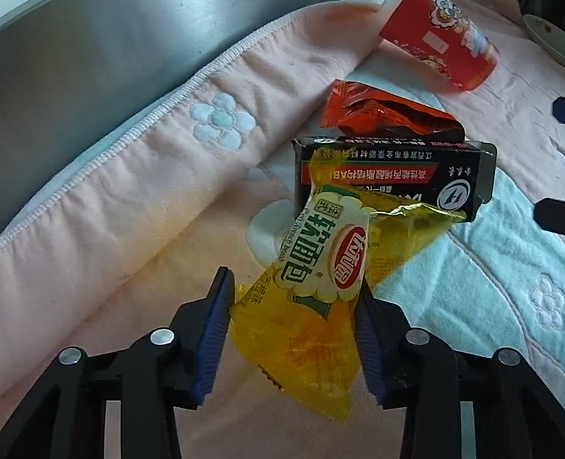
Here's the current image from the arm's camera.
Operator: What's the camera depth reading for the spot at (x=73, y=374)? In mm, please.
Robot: 61 millimeters.
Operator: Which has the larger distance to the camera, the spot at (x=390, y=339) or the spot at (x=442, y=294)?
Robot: The spot at (x=442, y=294).
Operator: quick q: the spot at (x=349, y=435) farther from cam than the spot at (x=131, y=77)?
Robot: Nope.
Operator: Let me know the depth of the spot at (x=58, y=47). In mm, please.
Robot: 117 millimeters.
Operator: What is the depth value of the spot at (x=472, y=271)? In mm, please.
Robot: 163 millimeters.
